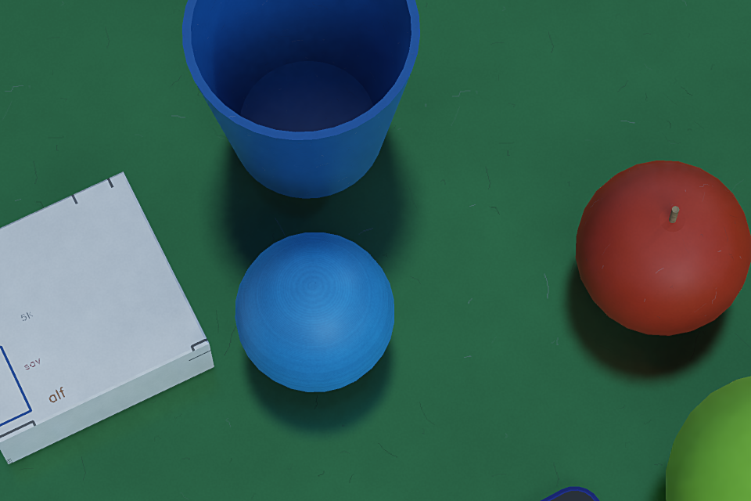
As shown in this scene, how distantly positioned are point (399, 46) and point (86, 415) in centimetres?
17.2

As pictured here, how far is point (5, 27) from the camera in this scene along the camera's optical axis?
94.0 centimetres

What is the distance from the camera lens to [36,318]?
2.851 ft

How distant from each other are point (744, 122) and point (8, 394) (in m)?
0.293

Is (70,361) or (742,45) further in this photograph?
(742,45)

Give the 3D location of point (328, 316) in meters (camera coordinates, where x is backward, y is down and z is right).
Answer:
(-0.843, 0.023, -0.016)

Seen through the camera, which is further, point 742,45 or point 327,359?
point 742,45

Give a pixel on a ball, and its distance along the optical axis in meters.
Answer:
[314,311], 0.842 meters

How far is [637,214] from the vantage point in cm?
85.3

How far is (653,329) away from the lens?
34.13 inches

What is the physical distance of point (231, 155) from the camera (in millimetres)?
922

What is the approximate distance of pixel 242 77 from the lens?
0.914 m

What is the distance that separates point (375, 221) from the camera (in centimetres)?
91.3

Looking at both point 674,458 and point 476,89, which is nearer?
point 674,458

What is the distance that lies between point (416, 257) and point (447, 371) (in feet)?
0.148

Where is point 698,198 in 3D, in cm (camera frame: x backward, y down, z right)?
(-85.6, -1.8, 11.3)

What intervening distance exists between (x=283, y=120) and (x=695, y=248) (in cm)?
17.0

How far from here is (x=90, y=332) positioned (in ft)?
2.845
